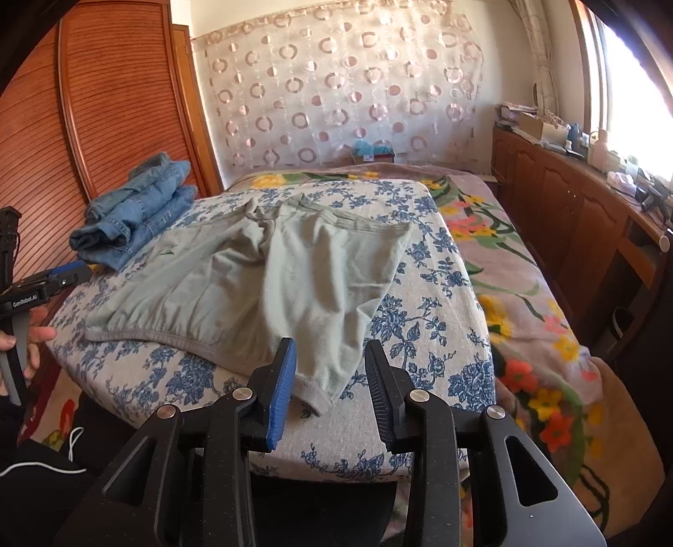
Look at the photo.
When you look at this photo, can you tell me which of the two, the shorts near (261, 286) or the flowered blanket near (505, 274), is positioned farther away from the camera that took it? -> The flowered blanket.
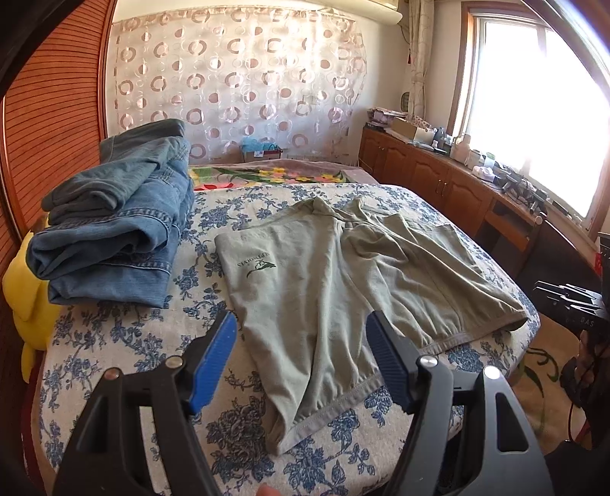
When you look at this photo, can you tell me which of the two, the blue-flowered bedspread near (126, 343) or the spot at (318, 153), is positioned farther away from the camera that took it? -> The spot at (318, 153).
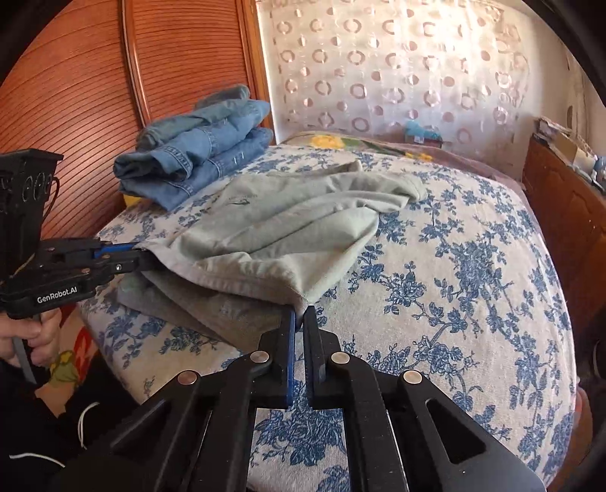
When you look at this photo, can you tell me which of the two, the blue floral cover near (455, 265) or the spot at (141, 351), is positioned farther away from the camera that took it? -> The blue floral cover near (455, 265).
